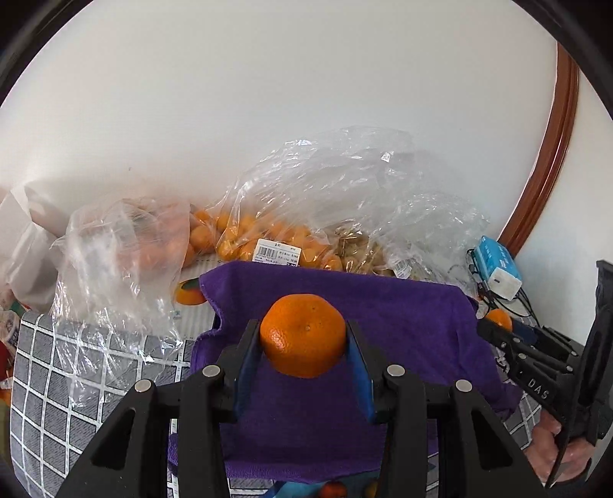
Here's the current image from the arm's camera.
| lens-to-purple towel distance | 16.7 centimetres. |
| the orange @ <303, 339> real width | 3.9 centimetres. |
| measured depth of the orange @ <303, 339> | 9.9 centimetres. |
